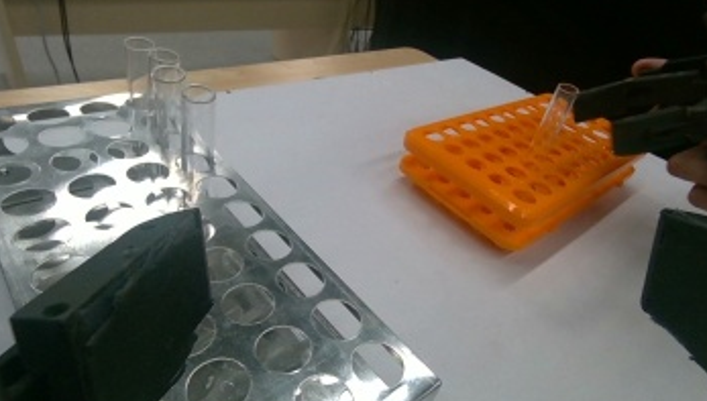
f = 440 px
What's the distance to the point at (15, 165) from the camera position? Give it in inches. 8.1in
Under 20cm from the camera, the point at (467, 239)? no
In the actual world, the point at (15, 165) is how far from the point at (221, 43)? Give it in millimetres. 2176mm
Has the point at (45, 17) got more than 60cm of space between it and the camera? yes
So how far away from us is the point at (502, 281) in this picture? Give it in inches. 11.9in
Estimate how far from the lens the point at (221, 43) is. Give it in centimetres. 219.3cm
